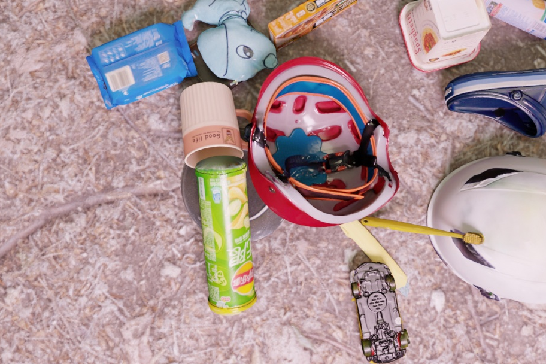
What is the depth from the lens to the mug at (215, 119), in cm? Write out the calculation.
Opposite edges: (194, 84), (194, 167)
Real size parallel to the image plane ≈ 12.4 cm
Size in pixels = 167 - 84 = 83 px
Focal length ≈ 550 px
Depth = focal length * real size / size in pixels = 550 * 12.4 / 83 = 82.2 cm
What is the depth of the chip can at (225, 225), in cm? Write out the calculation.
Opposite edges: (219, 155), (231, 314)
Real size parallel to the image plane ≈ 22.5 cm
Size in pixels = sqrt((231 - 219)^2 + (314 - 155)^2) = 159 px
Depth = focal length * real size / size in pixels = 550 * 22.5 / 159 = 77.8 cm
